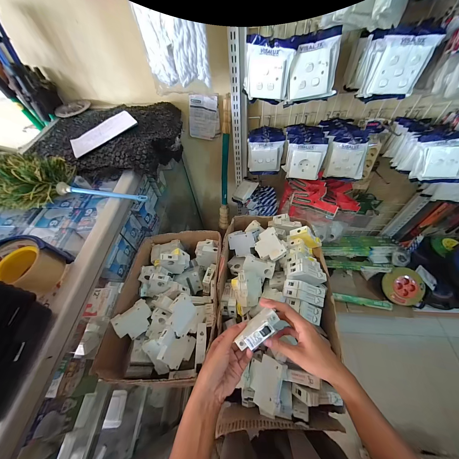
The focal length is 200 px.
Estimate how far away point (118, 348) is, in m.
0.435
